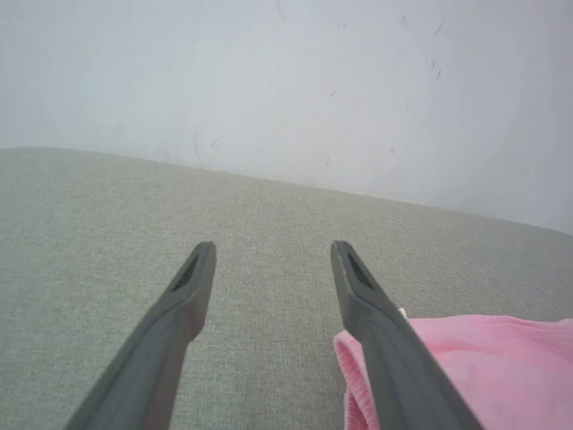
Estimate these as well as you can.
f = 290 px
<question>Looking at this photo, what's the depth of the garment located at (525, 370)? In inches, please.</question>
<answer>8.7 in</answer>
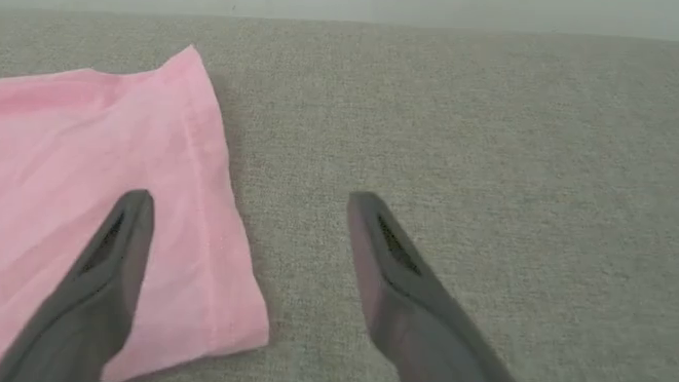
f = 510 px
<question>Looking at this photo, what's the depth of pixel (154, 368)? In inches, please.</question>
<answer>6.4 in</answer>
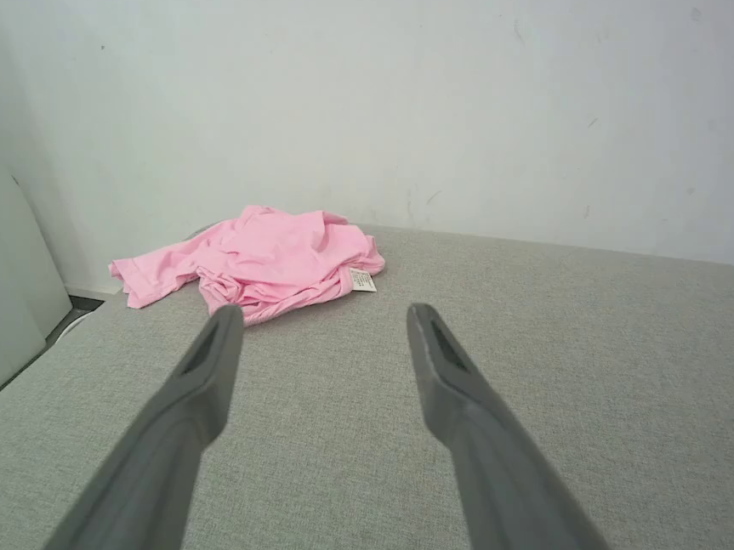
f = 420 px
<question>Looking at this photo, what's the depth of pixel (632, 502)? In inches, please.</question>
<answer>9.3 in</answer>
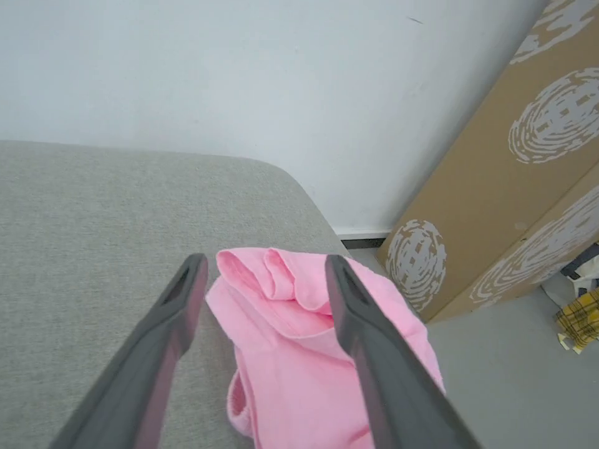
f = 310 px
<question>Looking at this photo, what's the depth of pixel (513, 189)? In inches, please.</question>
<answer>24.8 in</answer>
